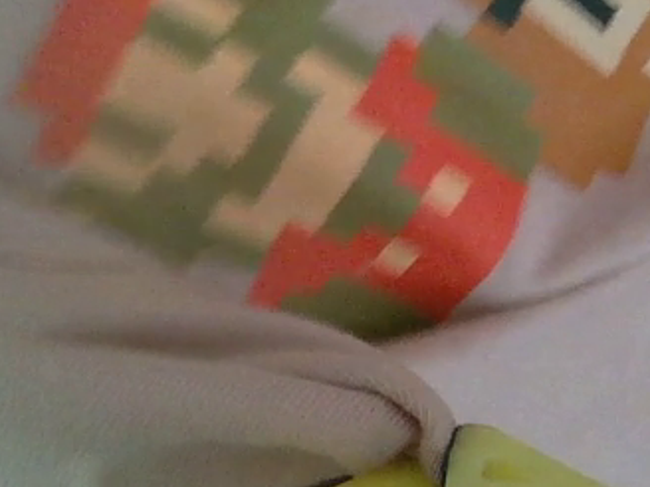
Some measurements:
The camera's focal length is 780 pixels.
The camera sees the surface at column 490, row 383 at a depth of 187mm.
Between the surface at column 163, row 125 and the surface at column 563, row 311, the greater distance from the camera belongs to the surface at column 563, row 311.
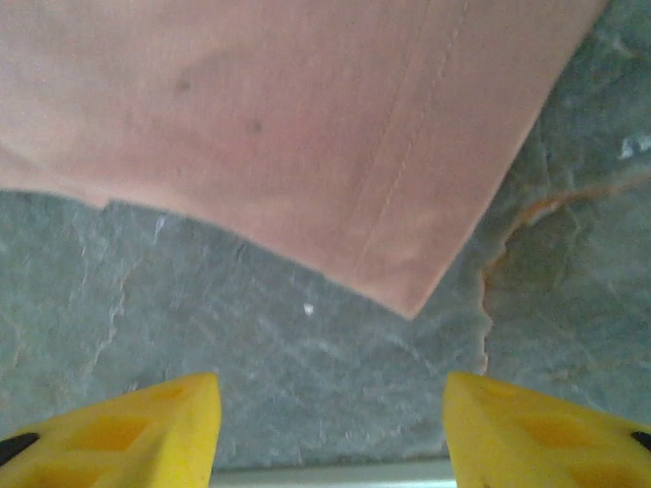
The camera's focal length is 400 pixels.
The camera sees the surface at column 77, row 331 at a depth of 193mm.
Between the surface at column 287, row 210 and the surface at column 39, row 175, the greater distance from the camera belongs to the surface at column 39, row 175.
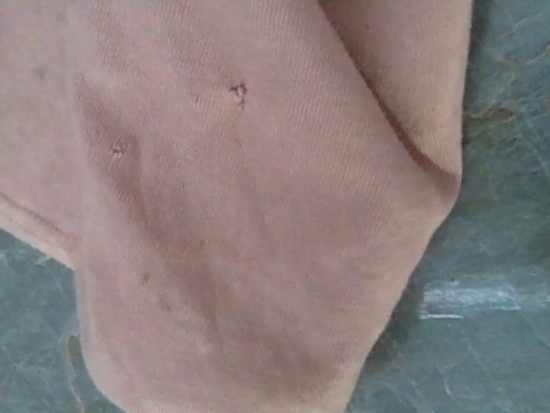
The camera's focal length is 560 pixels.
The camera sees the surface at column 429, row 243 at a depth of 124mm.
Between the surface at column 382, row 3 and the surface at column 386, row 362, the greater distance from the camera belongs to the surface at column 386, row 362.
